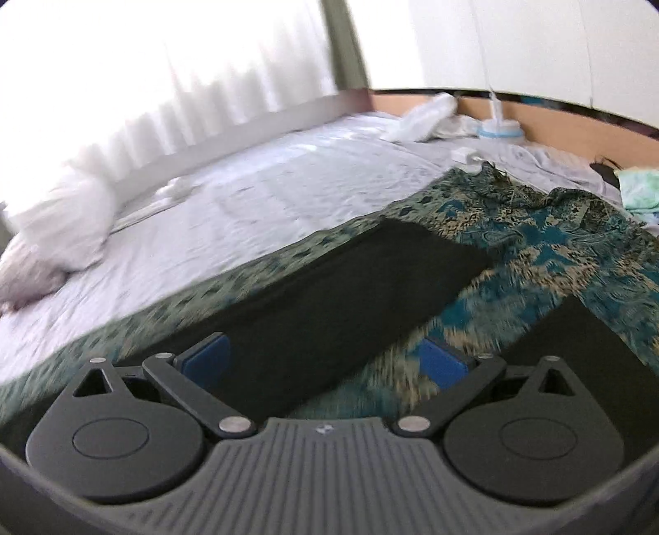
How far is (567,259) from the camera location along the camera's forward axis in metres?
0.325

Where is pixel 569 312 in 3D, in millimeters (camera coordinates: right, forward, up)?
(268, 257, -55)

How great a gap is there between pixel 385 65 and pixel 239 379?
4.581ft

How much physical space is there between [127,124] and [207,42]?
22.47 inches

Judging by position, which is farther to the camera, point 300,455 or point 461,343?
point 461,343

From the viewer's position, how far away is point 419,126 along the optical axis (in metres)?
0.873

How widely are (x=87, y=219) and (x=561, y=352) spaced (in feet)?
4.319

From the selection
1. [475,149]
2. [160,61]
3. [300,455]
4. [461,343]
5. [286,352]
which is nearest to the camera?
[300,455]

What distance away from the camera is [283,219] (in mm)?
656

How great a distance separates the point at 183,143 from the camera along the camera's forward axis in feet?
4.407

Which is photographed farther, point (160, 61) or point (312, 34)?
point (312, 34)

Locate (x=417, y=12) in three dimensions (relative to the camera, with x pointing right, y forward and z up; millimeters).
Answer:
(344, 822, 926)

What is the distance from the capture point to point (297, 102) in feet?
4.811

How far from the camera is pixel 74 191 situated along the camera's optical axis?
902 millimetres

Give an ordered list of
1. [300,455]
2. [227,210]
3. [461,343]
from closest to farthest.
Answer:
[300,455], [461,343], [227,210]

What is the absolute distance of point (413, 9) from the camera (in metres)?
0.831

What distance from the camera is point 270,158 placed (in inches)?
45.71

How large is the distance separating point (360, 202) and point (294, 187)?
0.814 ft

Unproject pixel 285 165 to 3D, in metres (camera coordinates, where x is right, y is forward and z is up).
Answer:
(-0.135, 1.011, 0.330)

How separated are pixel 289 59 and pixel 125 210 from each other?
1114 millimetres

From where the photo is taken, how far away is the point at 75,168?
1.103m

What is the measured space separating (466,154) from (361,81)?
105.0cm

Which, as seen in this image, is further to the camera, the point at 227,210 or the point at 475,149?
the point at 227,210
